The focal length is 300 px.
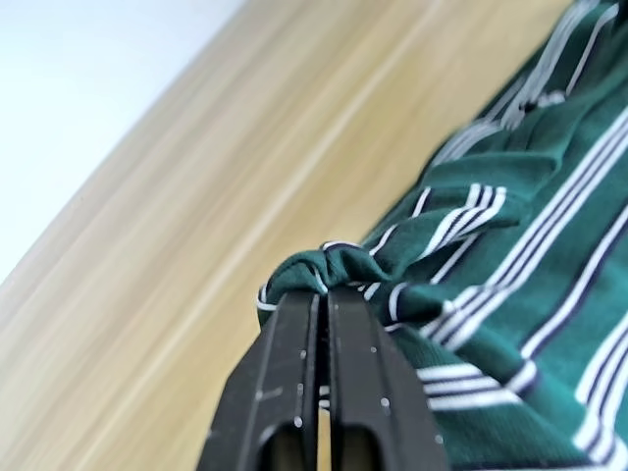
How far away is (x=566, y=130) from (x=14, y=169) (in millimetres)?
605

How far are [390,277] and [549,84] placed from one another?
172 mm

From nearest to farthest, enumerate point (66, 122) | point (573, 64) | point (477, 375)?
point (477, 375) → point (573, 64) → point (66, 122)

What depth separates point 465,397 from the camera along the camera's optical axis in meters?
0.082

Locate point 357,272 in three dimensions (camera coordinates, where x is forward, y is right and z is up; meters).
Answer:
(0.094, 0.012, -0.005)

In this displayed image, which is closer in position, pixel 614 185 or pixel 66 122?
pixel 614 185

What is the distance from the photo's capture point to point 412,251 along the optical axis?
0.356 ft

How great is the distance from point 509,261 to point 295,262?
97 millimetres

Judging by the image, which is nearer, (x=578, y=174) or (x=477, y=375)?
(x=477, y=375)

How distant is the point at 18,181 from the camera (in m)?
0.415

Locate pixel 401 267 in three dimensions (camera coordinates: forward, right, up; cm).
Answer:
(10.6, 3.0, -0.4)

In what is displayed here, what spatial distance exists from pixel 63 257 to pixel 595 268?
567 mm

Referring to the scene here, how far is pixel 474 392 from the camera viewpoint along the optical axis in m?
0.084

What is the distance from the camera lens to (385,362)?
0.200 feet

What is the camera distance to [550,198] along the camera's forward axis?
0.134 meters

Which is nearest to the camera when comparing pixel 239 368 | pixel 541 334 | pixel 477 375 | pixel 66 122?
pixel 239 368

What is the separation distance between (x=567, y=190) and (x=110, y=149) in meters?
0.597

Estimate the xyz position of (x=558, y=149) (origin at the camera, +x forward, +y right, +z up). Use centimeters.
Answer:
(13.9, 11.2, 5.0)

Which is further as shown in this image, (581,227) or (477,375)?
(581,227)

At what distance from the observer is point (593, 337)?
0.108 m

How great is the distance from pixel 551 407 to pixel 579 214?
0.280 ft

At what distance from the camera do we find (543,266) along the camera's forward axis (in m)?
0.125

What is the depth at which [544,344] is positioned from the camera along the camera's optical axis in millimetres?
111
